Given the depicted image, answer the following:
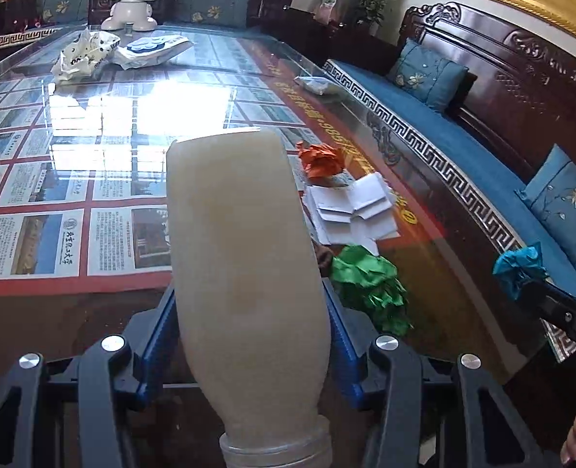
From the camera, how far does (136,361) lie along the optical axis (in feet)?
0.223

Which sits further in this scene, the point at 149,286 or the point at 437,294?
the point at 437,294

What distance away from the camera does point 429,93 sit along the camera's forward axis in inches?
53.63

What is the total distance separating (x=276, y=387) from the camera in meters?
0.085

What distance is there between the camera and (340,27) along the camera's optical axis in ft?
4.564

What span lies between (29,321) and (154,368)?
147mm

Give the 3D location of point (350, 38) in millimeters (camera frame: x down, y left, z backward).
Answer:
(-1116, -399, -1447)

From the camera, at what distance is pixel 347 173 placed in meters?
0.389

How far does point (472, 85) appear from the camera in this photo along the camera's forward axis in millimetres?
1240

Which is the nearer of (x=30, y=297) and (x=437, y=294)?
(x=30, y=297)

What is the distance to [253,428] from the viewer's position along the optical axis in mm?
83

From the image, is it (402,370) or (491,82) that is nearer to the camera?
(402,370)

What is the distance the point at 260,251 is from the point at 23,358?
8.0 cm

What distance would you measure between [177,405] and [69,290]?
0.354 feet

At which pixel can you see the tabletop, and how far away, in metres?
(5,324), 0.124 metres

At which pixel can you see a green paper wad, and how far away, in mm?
(370, 285), 214 mm

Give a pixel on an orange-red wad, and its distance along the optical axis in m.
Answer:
(319,159), 0.326 m

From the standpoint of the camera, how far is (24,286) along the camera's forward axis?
0.485 ft

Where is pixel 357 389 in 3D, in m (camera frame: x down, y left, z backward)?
(0.039, -0.018, -0.067)

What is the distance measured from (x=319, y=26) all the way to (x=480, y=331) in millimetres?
1774
